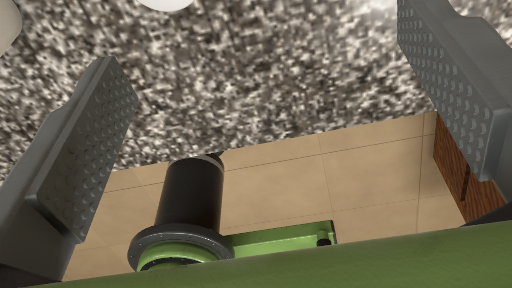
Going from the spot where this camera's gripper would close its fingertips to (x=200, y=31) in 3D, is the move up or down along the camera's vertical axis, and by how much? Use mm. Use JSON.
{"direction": "up", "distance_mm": 70}

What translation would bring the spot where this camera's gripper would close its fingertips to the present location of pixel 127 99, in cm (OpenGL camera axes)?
(-4.9, -1.9, -0.5)

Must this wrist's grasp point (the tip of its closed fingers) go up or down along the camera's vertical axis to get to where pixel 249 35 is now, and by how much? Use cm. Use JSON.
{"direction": "up", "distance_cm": 6.7}

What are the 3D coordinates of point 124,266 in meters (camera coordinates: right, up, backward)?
(-0.849, -0.791, -2.420)

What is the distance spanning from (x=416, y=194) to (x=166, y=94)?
5.978 ft

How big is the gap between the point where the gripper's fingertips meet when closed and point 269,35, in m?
0.225

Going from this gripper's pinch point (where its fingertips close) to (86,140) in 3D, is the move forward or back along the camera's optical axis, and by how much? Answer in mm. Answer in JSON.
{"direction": "back", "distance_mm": 26}

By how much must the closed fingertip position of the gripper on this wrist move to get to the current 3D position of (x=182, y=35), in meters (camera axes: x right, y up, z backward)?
(-0.069, 0.067, -0.214)

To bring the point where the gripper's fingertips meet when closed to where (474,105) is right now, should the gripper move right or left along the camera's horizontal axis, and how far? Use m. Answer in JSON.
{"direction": "right", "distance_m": 0.048}

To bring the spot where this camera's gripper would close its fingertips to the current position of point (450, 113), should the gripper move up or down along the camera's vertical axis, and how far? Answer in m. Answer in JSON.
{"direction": "down", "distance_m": 0.028}

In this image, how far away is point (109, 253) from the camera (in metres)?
2.315

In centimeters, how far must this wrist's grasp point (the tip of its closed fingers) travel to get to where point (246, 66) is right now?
24.1

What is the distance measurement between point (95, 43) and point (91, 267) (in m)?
2.430

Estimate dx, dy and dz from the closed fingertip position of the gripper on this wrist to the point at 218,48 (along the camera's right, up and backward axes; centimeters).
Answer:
(-3.6, 5.7, -22.3)

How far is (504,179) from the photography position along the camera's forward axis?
0.272 feet

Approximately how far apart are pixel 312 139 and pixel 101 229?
1.329 meters

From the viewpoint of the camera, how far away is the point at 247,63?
0.376m

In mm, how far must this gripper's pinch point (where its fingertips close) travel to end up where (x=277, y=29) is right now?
223

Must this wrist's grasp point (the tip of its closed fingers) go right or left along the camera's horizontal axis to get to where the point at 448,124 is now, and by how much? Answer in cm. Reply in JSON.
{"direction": "right", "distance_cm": 5.2}

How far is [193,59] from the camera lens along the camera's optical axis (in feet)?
1.224
